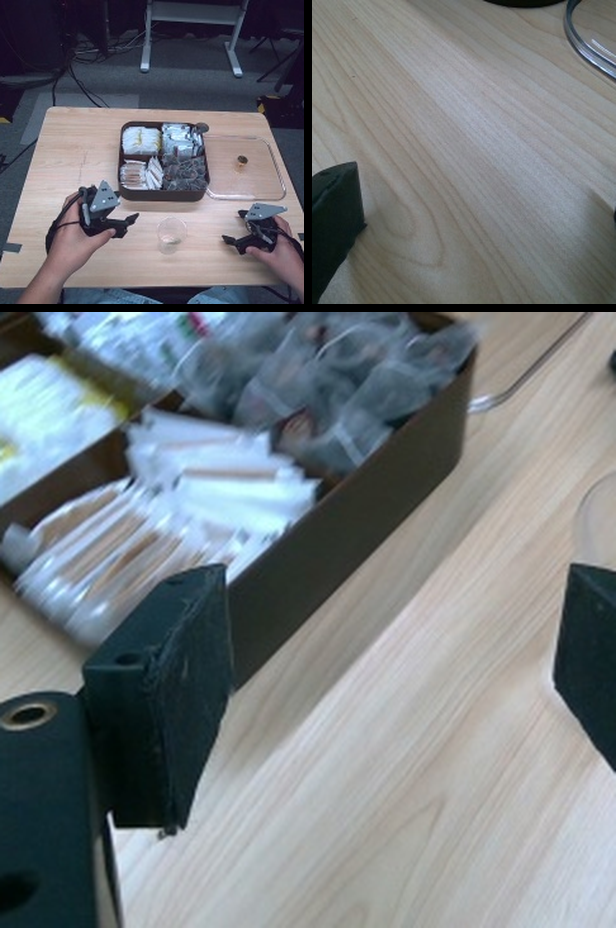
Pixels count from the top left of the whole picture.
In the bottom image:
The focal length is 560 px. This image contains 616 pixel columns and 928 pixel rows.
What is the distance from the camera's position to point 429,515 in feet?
0.972

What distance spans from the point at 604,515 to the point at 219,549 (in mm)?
201

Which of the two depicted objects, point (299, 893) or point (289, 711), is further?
point (289, 711)

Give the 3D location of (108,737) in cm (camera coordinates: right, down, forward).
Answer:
(-2.7, 1.6, 7.7)

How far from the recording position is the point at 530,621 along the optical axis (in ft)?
0.827

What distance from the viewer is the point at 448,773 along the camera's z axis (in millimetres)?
219

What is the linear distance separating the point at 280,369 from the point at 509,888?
0.248 metres

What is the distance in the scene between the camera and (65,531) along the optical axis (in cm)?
24.9

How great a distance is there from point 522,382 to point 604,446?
0.076 metres

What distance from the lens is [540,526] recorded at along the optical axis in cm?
28.3

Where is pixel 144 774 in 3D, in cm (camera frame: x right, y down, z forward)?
(-2.2, 2.2, 7.9)

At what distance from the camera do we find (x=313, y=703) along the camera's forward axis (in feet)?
0.797

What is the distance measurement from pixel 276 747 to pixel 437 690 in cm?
7.3

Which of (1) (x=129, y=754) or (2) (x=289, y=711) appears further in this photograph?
(2) (x=289, y=711)

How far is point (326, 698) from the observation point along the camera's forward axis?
244 millimetres

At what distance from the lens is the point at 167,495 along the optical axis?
0.838 feet

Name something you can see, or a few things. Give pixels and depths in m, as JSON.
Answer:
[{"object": "box", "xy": [352, 557], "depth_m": 0.270}]

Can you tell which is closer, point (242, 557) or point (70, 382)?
point (242, 557)
